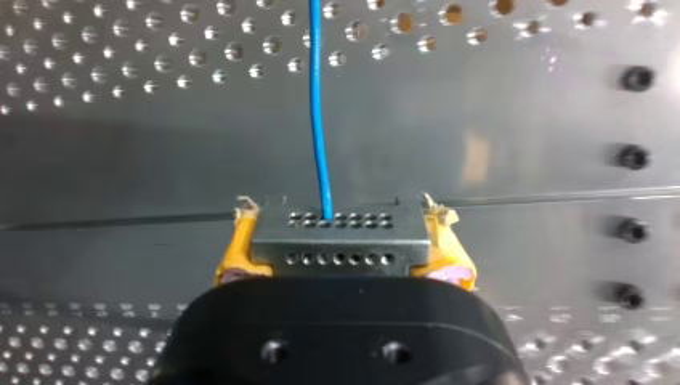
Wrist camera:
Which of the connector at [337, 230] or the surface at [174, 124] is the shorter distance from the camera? the connector at [337, 230]
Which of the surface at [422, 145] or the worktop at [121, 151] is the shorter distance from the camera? the surface at [422, 145]
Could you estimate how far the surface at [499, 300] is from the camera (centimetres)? 24.5 cm
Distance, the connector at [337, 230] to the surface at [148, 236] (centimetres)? 21.8 cm
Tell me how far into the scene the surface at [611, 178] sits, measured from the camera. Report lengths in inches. 8.5 in
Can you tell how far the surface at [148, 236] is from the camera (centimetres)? 29.8 cm
